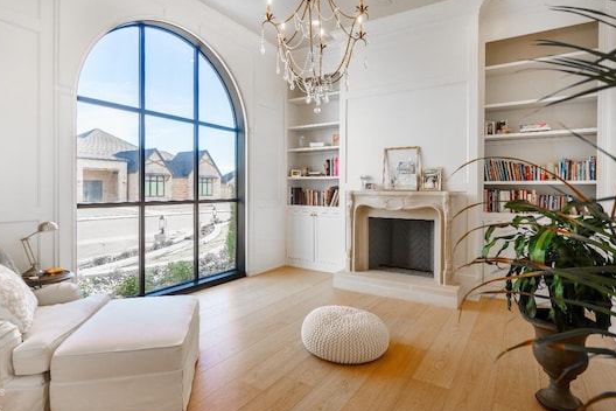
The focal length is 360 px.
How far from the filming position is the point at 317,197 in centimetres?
519

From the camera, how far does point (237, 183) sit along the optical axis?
4.79 metres

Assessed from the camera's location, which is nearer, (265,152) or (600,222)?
(600,222)

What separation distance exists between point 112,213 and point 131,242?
0.36 m

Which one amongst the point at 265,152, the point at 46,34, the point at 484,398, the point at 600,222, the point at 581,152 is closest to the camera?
the point at 600,222

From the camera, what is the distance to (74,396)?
6.08 feet

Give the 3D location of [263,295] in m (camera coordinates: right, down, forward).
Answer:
(-0.49, 0.98, 3.98)

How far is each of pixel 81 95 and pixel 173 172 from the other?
3.83 ft

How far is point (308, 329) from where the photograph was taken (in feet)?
8.86

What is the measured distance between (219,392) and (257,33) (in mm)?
4185

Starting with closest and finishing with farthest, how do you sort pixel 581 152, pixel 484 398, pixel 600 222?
1. pixel 600 222
2. pixel 484 398
3. pixel 581 152

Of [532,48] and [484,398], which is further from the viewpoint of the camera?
[532,48]

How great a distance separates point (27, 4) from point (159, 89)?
1324 mm

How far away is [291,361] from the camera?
257 cm

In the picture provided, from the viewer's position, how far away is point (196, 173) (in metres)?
4.24

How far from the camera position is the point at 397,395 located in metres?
2.20

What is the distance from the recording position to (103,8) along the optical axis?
3.08 m

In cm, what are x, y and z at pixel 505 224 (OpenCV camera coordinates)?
(90, 9, 168)

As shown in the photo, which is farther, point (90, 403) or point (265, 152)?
point (265, 152)

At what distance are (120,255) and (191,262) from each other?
33.5 inches

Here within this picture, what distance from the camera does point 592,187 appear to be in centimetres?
381

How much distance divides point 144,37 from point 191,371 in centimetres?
318

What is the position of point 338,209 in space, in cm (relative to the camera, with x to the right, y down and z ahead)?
(41, 5, 492)
